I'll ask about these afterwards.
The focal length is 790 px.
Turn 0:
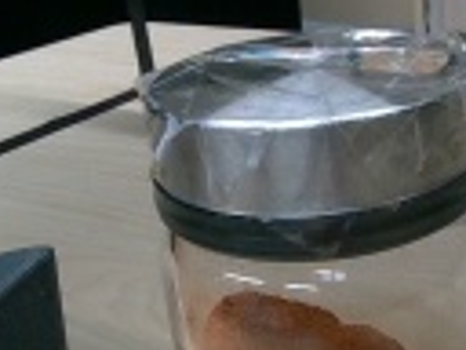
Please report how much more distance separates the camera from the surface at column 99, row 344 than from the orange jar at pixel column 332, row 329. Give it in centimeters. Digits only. 18.8
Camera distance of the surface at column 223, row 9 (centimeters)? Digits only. 157.2
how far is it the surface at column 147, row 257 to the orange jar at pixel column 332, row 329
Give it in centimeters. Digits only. 27.0
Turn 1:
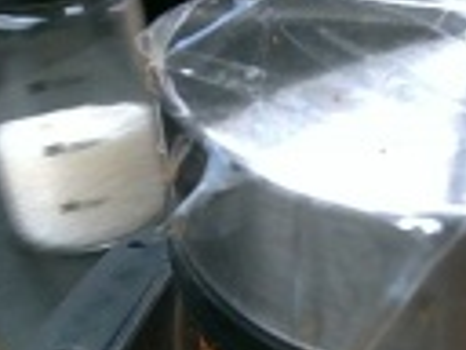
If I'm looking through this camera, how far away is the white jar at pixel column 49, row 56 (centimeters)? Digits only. 36.9
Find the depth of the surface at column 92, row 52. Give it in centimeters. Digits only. 37.4
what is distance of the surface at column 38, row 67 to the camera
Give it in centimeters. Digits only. 37.0
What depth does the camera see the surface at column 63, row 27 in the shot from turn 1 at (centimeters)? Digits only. 36.7
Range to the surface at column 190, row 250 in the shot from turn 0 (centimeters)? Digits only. 16.9
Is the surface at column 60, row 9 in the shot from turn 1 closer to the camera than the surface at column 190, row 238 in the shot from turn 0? no
